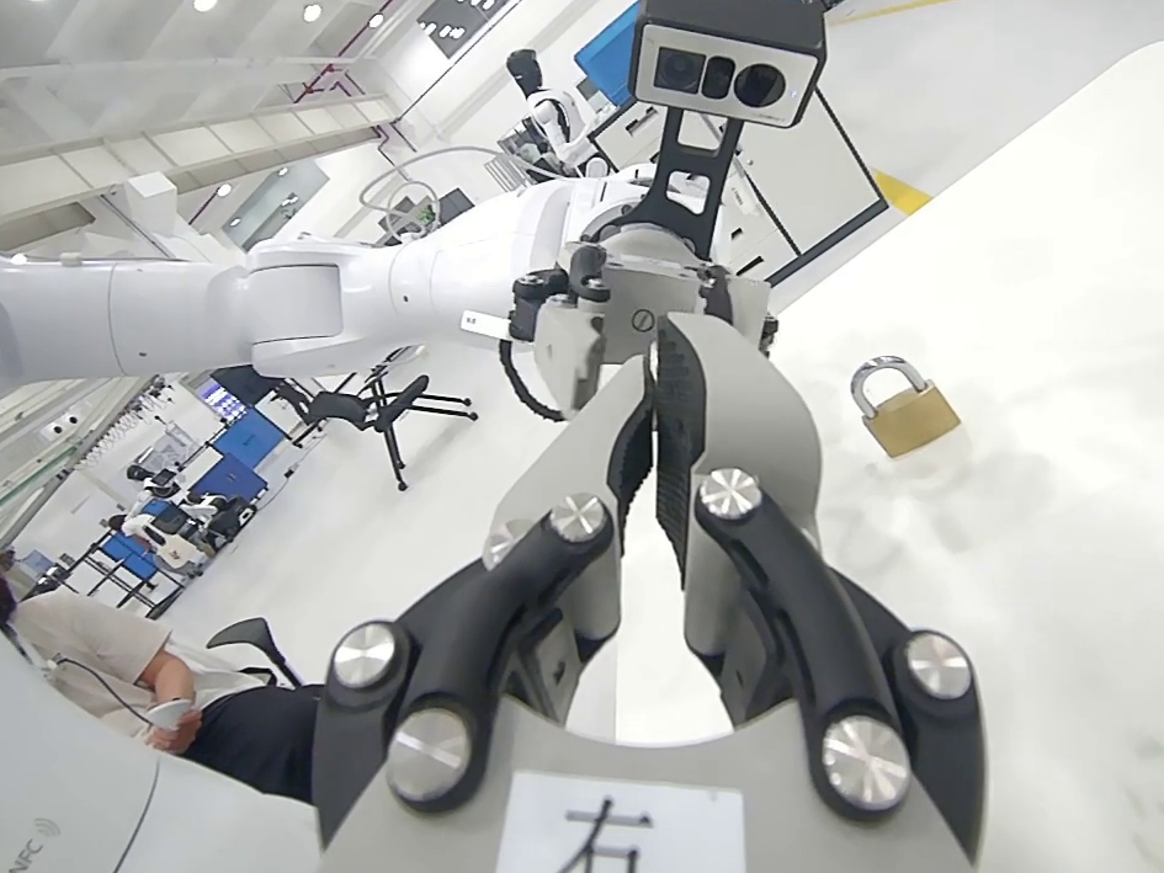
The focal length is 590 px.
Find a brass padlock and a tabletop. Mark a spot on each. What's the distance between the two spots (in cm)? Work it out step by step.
Brass padlock: at (904, 406), depth ≈ 32.6 cm
Tabletop: at (1125, 477), depth ≈ 24.0 cm
Difference in the image plane ≈ 6.0 cm
Depth difference = 32.6 - 24.0 = 8.6 cm
Straight-line distance = √(difference in the image plane² + depth difference²) = √(6.0² + 8.6²) = 10.5 cm
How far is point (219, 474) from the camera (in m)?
4.593
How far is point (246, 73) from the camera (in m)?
5.280
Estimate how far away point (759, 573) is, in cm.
7.7
